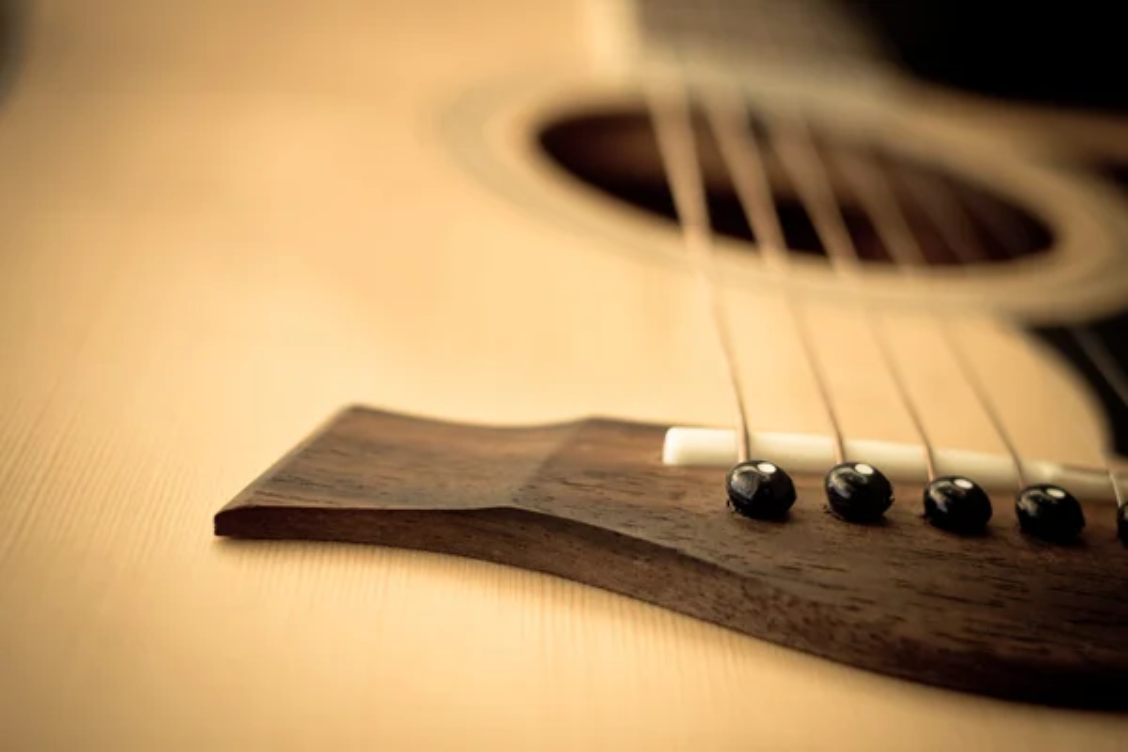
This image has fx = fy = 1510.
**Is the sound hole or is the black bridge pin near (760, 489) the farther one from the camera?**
sound hole

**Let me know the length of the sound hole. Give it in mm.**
99

